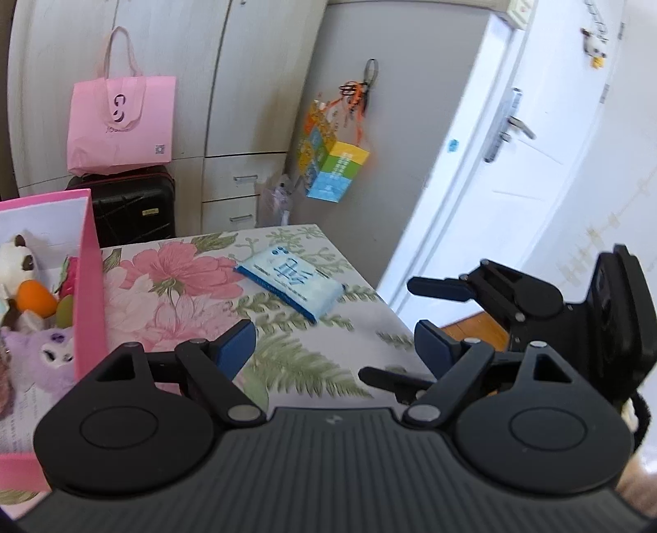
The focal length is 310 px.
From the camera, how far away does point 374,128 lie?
78.2 cm

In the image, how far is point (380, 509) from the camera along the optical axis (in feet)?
0.111

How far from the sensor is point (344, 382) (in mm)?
302

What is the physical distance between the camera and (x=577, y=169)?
1.034m

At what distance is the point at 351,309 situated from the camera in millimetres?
392

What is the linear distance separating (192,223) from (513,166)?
1142mm

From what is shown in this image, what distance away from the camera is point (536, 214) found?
1083 mm

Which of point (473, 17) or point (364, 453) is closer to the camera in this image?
point (364, 453)

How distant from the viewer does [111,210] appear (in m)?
0.649

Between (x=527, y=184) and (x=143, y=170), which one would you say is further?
(x=527, y=184)

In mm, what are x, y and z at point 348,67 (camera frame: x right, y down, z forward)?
(53, -588, 841)

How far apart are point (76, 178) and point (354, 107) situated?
0.849m

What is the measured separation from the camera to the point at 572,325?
0.523 ft

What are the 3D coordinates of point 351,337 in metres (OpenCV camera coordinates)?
(0.024, 0.100, 0.356)

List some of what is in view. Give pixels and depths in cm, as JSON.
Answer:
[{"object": "white door", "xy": [513, 144], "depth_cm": 71.2}, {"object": "floral tablecloth", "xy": [296, 361], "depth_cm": 30.7}, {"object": "pink box", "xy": [88, 287], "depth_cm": 20.8}, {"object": "colourful bag", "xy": [333, 164], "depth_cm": 78.4}]

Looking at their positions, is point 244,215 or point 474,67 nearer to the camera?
point 474,67

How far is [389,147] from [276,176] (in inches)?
23.65

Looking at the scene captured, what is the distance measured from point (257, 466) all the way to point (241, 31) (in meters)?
1.044
